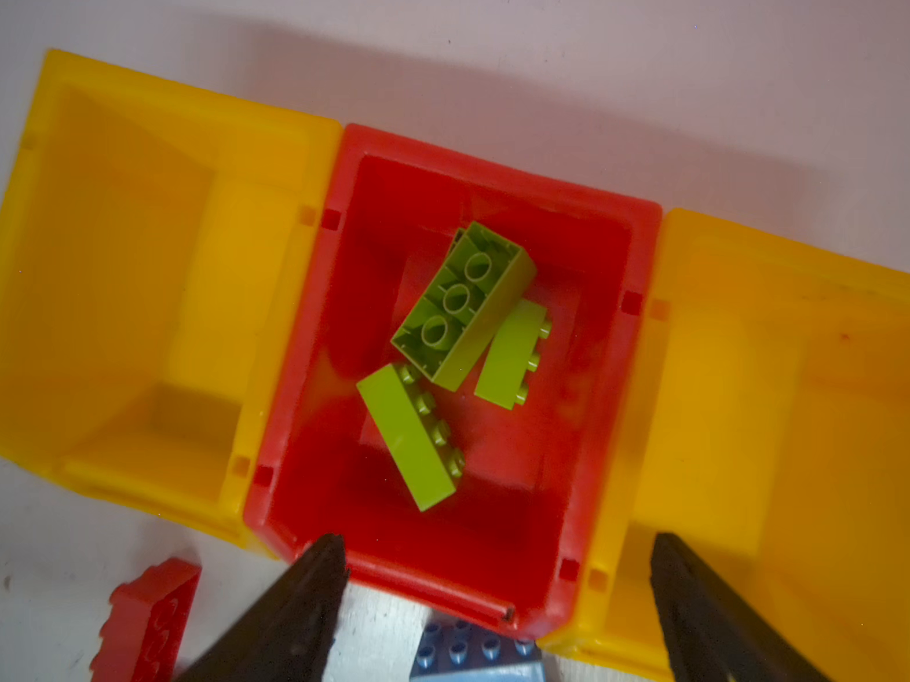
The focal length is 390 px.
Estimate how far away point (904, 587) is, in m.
0.136
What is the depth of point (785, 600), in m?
0.181
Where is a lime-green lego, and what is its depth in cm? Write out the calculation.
Position in the image: (512, 357)
Endpoints: (497, 404), (532, 302)
Apparent size = √((532 − 497)² + (404 − 302)²) = 108 px
Actual size ≈ 4.7 cm
Depth = focal length × actual size / apparent size = 390 × 4.7 / 108 = 17.0 cm
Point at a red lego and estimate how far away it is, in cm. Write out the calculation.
Position in the image: (142, 630)
Endpoints: (111, 613), (182, 633)
Apparent size = √((182 − 111)² + (633 − 613)²) = 74 px
Actual size ≈ 3.9 cm
Depth = focal length × actual size / apparent size = 390 × 3.9 / 74 = 20.6 cm
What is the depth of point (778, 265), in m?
0.134
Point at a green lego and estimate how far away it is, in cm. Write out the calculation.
Position in the image: (401, 405)
Endpoints: (382, 367), (448, 496)
Apparent size = √((448 − 382)² + (496 − 367)²) = 145 px
Actual size ≈ 6.3 cm
Depth = focal length × actual size / apparent size = 390 × 6.3 / 145 = 16.9 cm
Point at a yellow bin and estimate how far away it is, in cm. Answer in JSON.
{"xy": [153, 241], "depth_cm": 20.0}
